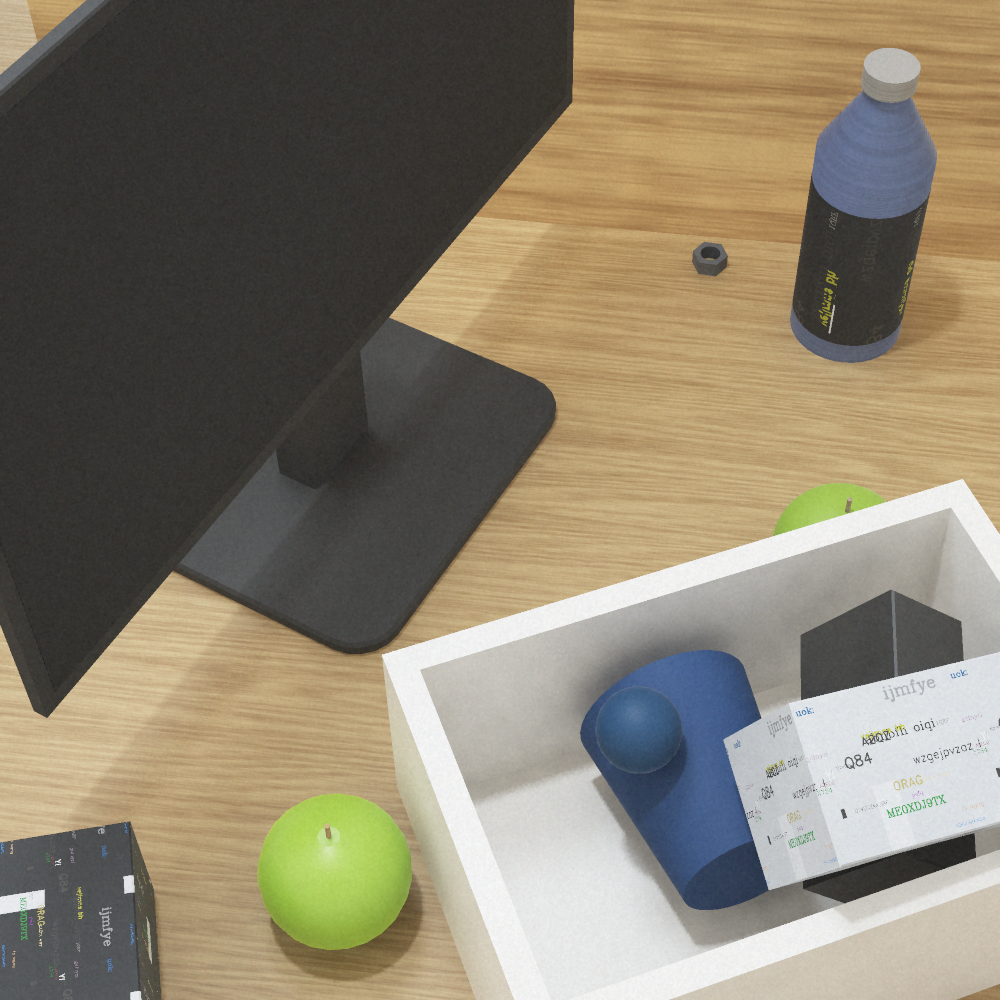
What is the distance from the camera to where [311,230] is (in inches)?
36.17

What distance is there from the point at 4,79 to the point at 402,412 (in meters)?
0.453

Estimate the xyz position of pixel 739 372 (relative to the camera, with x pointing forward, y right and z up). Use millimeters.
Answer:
(1132, 145, 77)

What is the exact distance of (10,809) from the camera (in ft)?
3.122

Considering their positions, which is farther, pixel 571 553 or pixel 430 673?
pixel 571 553

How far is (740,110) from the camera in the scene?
1.255 m

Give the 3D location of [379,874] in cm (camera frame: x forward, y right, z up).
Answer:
(86.3, -5.6, -17.2)

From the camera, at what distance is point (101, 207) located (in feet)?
2.475

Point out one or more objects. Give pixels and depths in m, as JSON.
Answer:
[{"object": "nut", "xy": [712, 253], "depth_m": 1.190}, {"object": "bottle", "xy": [864, 216], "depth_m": 1.043}]

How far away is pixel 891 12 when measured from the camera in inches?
46.38

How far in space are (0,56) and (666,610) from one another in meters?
1.735

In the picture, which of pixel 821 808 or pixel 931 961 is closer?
pixel 821 808

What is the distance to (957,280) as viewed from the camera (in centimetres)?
117.8

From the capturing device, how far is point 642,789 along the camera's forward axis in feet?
2.881

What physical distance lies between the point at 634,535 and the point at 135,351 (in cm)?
34.4

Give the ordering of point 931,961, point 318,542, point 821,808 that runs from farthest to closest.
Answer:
point 318,542
point 931,961
point 821,808

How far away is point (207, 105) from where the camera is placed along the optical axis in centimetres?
79.3

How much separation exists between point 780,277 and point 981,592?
33.7cm
